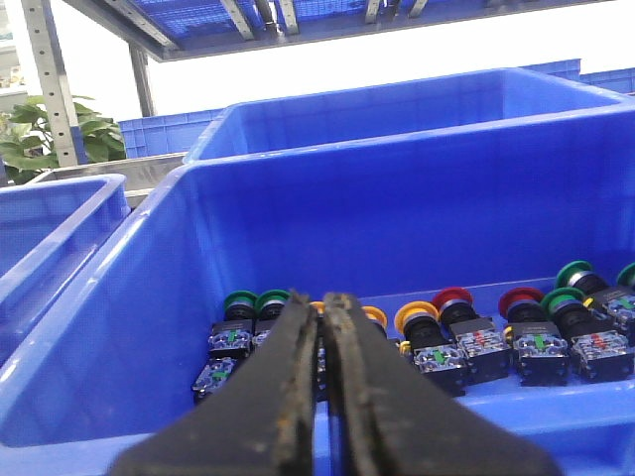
[request] Tell me the depth offset from the surface at <256, 436> to the surface at <178, 221>. Give it in centimetres.
[reply] 32.5 cm
[request] How far away does the surface at <263, 137> sit from the point where this was shot, in centimetres?
[reply] 75.4 cm
[request] Is it the surface at <590, 441> or the surface at <163, 35> that's closer to the camera?
[reply] the surface at <590, 441>
[request] Checking: how far is the surface at <613, 97> from my camera right now, in centimetres?
[reply] 46.5 cm
[request] How far from the camera would you say the surface at <452, 153> is, in centimetres?
[reply] 42.9 cm
[request] Measure the straight-line distance from the surface at <452, 153> to the surface at <613, 97>. Give it in centimetres.
[reply] 17.5 cm
[request] Distance from the surface at <263, 137> to the surface at <256, 436>, in centimetres?
[reply] 71.4 cm
[request] Could you tell me how far apart the surface at <163, 35> and the surface at <590, 441> really are, in centimetres?
[reply] 192.2 cm
